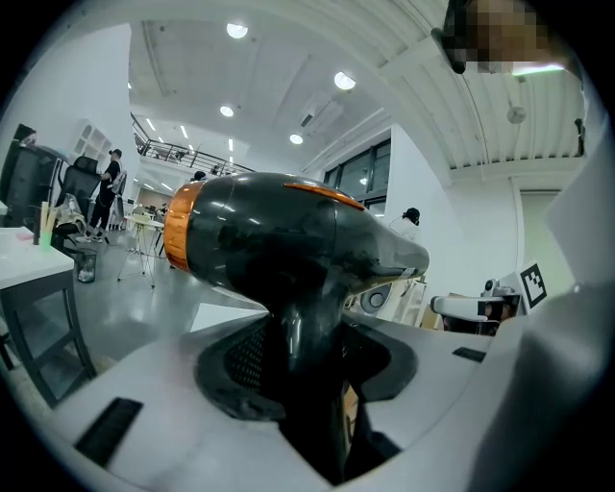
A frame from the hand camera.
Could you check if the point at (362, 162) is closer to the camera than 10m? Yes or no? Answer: yes
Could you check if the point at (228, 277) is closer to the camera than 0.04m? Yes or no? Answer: no
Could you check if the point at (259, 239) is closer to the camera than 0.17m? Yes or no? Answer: yes
